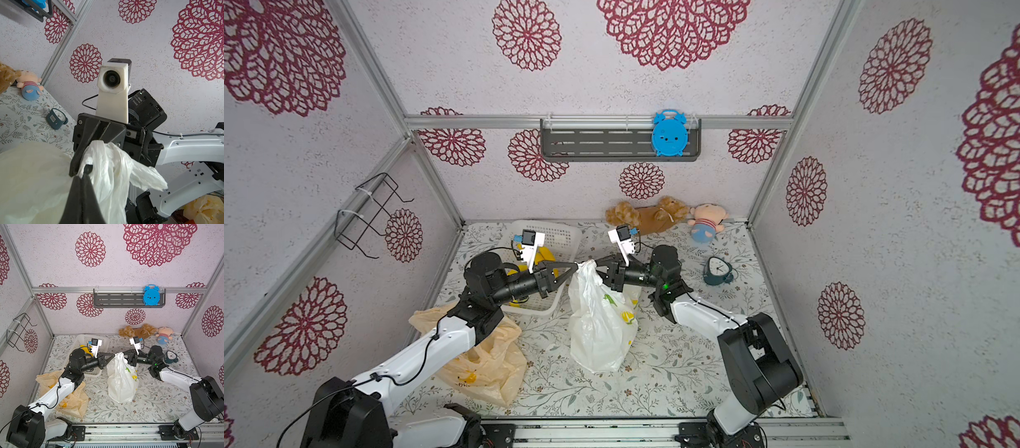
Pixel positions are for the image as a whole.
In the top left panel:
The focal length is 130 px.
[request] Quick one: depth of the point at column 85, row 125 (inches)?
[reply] 6.3 inches
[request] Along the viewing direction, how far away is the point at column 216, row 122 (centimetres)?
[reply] 70.6 centimetres
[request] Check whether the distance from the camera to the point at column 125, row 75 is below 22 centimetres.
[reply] yes
